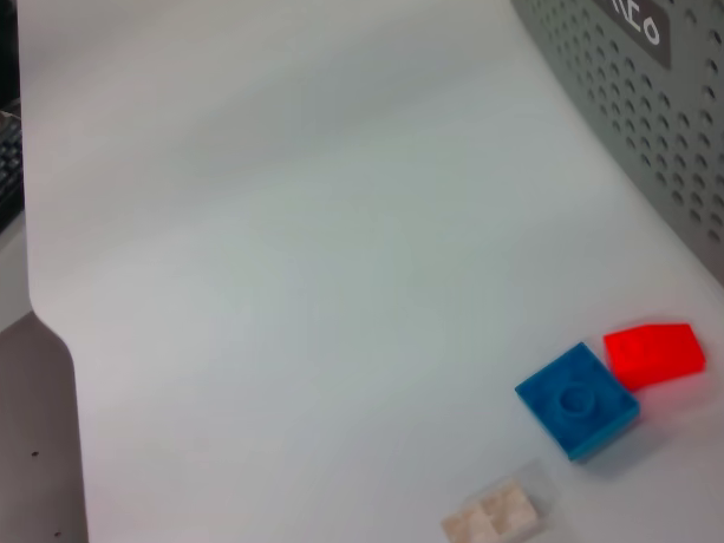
Give the depth of the spot at (108, 460) relative to the camera.
A: 0.226 m
B: 0.333 m
C: 0.154 m
Answer:
B: 0.333 m
Tell me: the spot at (256, 422) or the spot at (706, 27), which is nearer the camera?
A: the spot at (256, 422)
B: the spot at (706, 27)
Answer:
B: the spot at (706, 27)
In terms of distance from the camera, does the spot at (483, 372) exceed the spot at (362, 255)?
A: No
B: Yes
Answer:
A: No
how far apart the spot at (483, 372) and the spot at (362, 255)
A: 0.086 m
B: 0.061 m
C: 0.173 m
D: 0.122 m
Answer:
A: 0.086 m
Check: the spot at (312, 429) nearer than 0.45 m to camera?
A: No
B: Yes
Answer:
B: Yes
